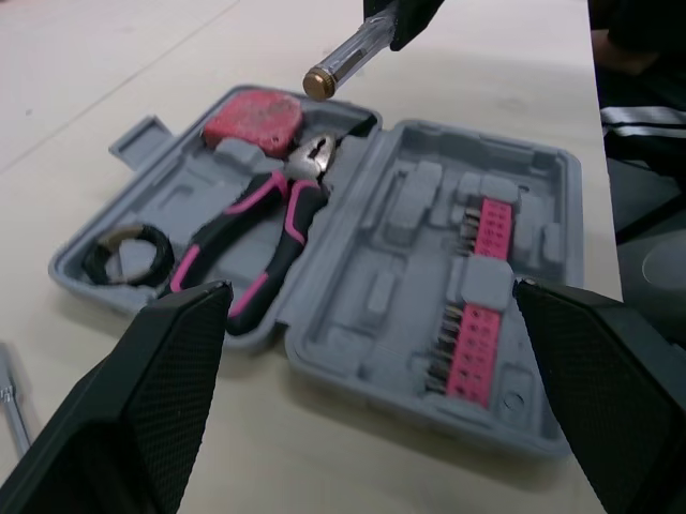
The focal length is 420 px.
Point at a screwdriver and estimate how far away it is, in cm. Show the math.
Position in the image: (372, 36)
Endpoints: (345, 41), (365, 62)
Size in pixels = sqrt((365 - 345)^2 + (62 - 41)^2) = 29 px
Real size: about 1.2 cm
Distance = focal length * real size / size in pixels = 420 * 1.2 / 29 = 17.4 cm
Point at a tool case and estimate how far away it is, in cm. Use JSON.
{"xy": [382, 267], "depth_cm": 21.3}
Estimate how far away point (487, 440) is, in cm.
15.8
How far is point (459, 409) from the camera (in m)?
0.160
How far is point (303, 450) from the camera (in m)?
0.168
